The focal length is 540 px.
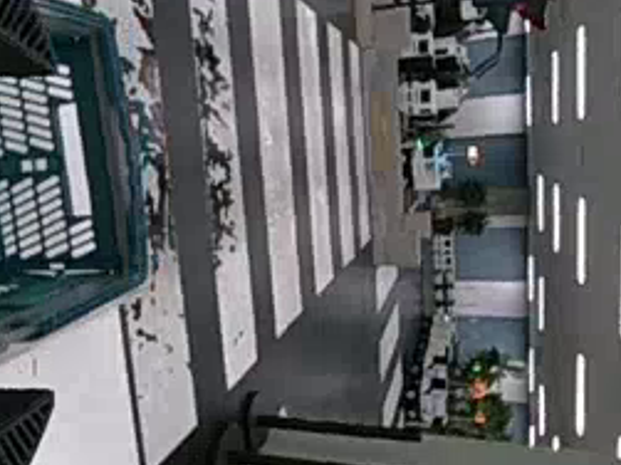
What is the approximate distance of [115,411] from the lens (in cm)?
61.0

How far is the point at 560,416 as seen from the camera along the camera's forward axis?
9.852 meters

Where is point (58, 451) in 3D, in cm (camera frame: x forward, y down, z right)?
(52.0, 22.3, -25.6)

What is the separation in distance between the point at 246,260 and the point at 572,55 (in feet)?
24.644

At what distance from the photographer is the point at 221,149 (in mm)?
2629

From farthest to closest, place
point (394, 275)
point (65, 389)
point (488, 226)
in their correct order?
point (488, 226) → point (394, 275) → point (65, 389)

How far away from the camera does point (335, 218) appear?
489.6cm

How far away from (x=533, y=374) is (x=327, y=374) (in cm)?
964.9

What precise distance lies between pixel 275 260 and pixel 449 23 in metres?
7.604

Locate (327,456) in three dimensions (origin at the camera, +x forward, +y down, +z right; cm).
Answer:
(294.7, 122.5, 8.8)

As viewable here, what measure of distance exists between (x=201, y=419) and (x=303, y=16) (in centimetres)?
303.1

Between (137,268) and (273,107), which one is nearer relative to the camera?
(137,268)

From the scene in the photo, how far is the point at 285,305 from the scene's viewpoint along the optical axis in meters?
3.501

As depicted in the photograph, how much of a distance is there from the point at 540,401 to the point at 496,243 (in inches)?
164.27

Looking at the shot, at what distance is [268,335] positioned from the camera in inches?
125.72

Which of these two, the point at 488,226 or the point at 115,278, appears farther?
the point at 488,226

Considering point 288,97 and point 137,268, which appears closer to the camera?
point 137,268

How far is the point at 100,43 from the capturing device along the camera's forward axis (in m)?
0.386

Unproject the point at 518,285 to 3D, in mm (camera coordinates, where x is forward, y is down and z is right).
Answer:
(14162, 1353, 5218)

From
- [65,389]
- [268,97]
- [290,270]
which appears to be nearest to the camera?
[65,389]

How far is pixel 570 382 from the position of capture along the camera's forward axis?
8941 millimetres

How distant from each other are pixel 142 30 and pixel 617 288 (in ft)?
19.983

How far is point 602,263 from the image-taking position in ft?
22.871
